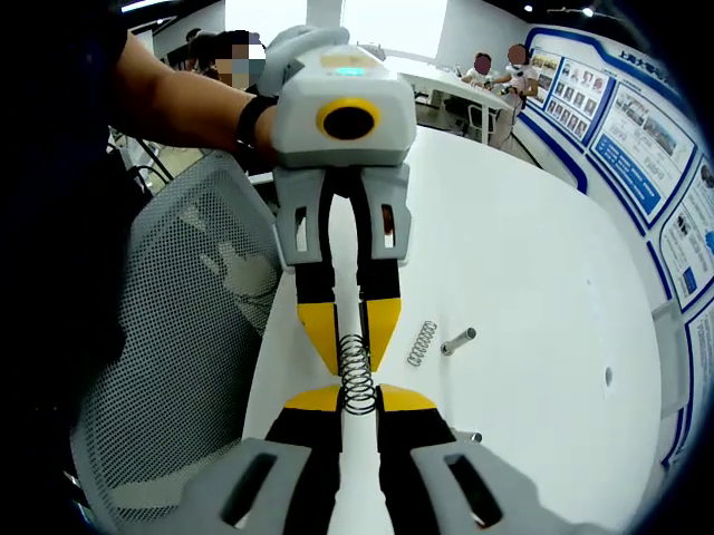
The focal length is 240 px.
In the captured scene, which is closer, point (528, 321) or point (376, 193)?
point (376, 193)

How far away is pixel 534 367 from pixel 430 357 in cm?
16.3

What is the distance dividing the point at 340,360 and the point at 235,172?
22.3cm

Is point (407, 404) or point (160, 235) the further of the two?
point (160, 235)

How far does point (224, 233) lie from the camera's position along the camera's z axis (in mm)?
224

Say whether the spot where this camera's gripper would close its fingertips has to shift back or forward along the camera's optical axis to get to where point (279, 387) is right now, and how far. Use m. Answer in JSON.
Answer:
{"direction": "forward", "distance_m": 0.087}

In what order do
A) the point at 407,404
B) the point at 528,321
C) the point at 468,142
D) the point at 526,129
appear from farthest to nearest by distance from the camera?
the point at 526,129 > the point at 468,142 > the point at 528,321 > the point at 407,404

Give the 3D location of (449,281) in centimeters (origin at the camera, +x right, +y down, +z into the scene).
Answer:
(11.7, 0.8, 29.9)

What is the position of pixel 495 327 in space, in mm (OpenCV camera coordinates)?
(176, 67, 268)

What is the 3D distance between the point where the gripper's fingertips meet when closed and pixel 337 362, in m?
0.022

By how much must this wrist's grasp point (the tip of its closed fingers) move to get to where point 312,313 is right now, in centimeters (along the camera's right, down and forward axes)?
(-3.1, -4.1, 0.3)

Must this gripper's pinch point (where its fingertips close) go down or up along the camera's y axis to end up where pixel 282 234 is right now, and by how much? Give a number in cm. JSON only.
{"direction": "up", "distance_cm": 8.5}

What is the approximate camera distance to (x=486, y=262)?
323mm

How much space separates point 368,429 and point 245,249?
24.1cm

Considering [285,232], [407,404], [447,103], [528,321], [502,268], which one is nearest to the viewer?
[407,404]

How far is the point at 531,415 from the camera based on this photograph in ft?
0.667

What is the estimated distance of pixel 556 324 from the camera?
275 millimetres

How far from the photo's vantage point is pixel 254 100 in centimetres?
14.9

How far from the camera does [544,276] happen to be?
322mm

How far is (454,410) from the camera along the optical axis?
0.212 meters

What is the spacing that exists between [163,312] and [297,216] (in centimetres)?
16.0

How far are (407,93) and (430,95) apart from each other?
14.248 ft

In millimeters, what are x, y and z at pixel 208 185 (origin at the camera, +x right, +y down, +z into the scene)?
(-157, -93, 192)

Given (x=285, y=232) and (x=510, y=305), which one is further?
(x=510, y=305)

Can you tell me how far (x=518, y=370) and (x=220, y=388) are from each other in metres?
0.357

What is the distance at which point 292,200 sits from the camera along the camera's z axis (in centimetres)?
12.8

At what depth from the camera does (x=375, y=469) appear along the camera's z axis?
0.573 ft
